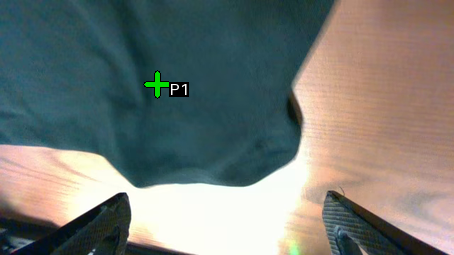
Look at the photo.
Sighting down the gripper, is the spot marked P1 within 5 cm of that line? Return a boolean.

false

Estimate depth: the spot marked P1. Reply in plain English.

21.7 cm, roughly.

